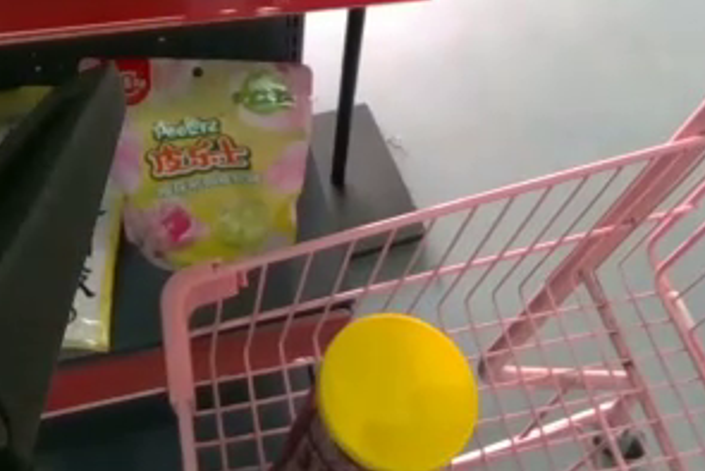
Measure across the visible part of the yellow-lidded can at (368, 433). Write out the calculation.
Physical span ≈ 5.8 cm
Edges: (308, 406), (440, 467)
Span in the image = √((440 - 308)² + (467 - 406)²) = 145 px
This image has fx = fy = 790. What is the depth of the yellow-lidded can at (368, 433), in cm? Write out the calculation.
Distance = focal length × physical span / span in the image = 790 × 5.8 / 145 = 31.6 cm
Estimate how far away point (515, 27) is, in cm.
170.7
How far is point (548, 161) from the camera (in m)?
1.50
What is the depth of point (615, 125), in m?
1.56
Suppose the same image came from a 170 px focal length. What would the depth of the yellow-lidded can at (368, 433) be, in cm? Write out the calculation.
Distance = focal length × physical span / span in the image = 170 × 5.8 / 145 = 6.8 cm
